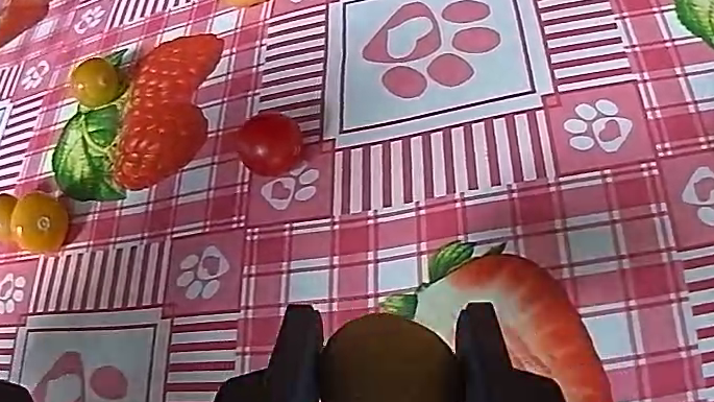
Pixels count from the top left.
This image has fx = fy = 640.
Prompt: Should I tell a person facing the camera to turn to their right from the red cherry tomato at <271, 141> to find the brown fruit at <392, 386>?
Response: no

Prompt: Were the wrist camera rolled upside down about its lens axis, would the brown fruit at <392, 386> show up to the right or left of the red cherry tomato at <271, 141>?
Response: left

